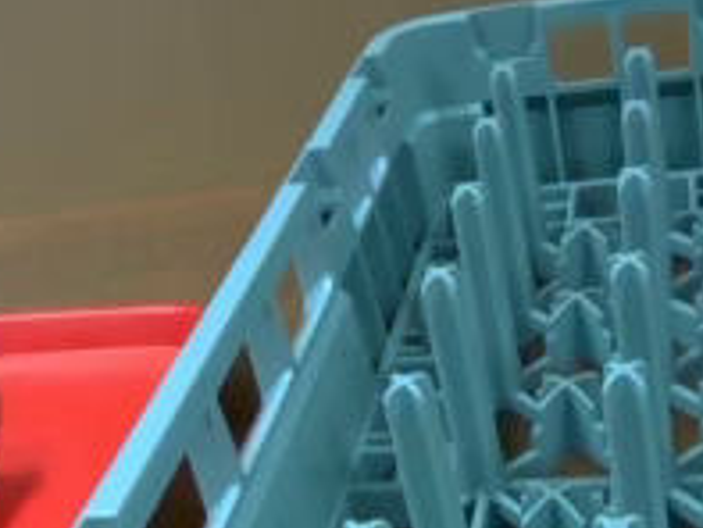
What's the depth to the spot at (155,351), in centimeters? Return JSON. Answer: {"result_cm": 50.8}
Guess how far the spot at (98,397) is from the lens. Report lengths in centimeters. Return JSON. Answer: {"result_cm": 48.2}
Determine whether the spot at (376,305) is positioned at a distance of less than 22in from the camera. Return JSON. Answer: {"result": true}
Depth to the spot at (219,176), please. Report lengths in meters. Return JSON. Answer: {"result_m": 0.655}
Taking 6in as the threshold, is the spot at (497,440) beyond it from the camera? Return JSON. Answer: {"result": true}
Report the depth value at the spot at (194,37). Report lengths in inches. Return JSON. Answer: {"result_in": 24.3}
